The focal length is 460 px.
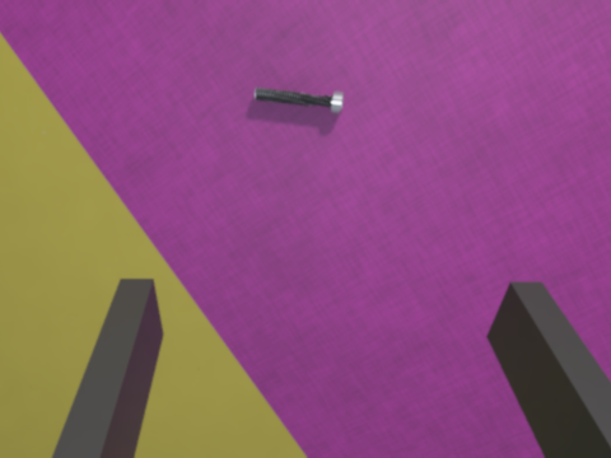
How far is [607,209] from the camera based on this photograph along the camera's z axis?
27.1 cm

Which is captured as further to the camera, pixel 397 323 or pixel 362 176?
pixel 397 323

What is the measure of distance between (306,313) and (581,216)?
170 millimetres

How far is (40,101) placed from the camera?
0.913ft

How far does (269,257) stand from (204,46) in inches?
5.19

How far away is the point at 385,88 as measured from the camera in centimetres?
26.3

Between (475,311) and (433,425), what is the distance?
86 mm

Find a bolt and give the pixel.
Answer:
[301,98]

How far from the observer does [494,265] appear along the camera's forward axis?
0.28 m

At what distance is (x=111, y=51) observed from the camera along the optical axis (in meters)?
0.27

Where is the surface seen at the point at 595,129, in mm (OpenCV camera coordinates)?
(156, -54, 261)

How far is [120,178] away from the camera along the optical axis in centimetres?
28.7

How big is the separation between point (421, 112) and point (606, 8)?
0.10 meters

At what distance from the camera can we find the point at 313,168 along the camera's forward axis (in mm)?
277

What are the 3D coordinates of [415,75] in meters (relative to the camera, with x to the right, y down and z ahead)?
(0.060, -0.085, 0.260)

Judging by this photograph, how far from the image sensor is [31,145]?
286 millimetres
